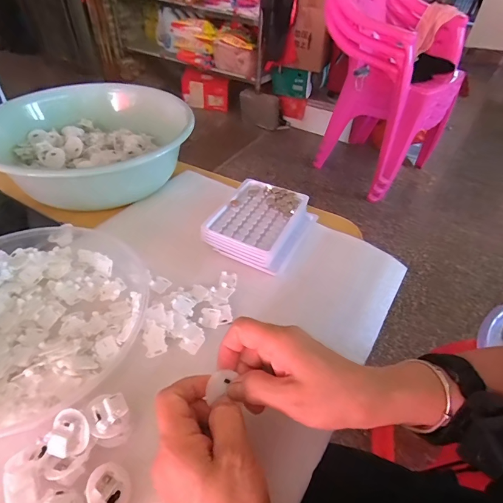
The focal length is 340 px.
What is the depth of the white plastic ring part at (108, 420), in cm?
27.0
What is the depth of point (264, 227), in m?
0.43
